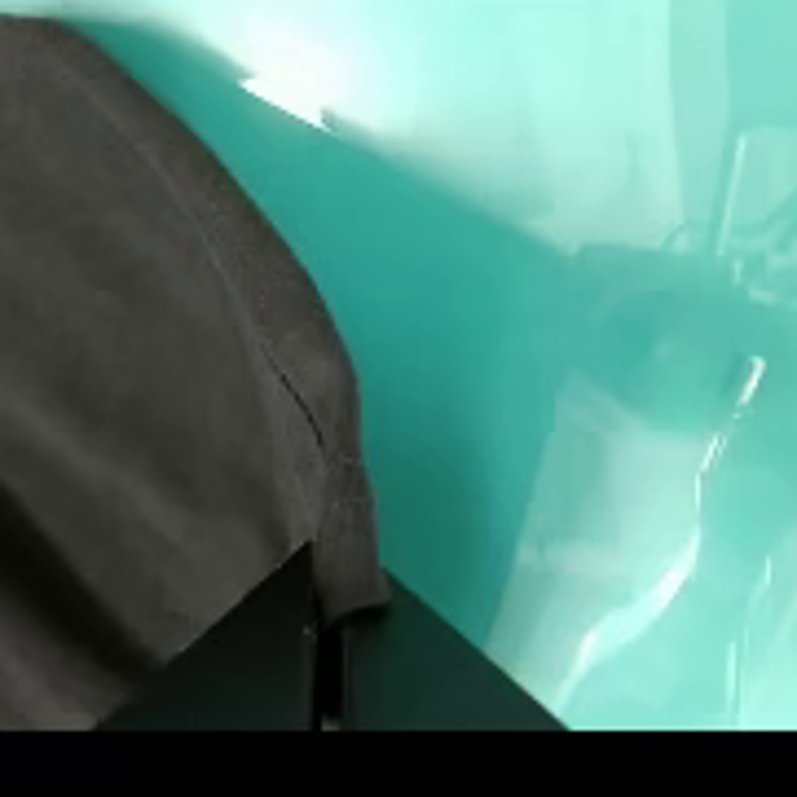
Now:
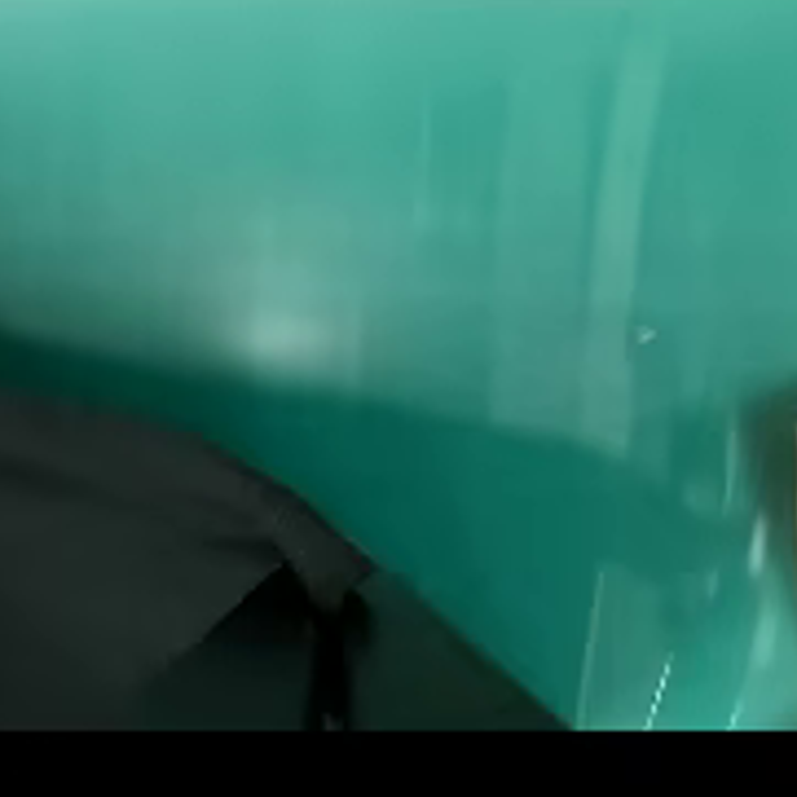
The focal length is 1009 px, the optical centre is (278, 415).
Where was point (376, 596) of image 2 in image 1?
on the gripper
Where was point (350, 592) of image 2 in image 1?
on the gripper
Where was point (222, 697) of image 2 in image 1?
on the gripper
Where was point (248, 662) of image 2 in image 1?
on the gripper
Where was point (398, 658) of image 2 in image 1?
on the gripper
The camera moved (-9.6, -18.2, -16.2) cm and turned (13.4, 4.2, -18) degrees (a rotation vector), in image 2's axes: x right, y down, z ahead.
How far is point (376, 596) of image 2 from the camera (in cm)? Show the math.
In image 1: it moves with the camera, so can't triangulate
Depth by eye: about 14.6 cm
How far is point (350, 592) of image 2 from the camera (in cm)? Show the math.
In image 1: it moves with the camera, so can't triangulate
Depth by eye: about 14.4 cm
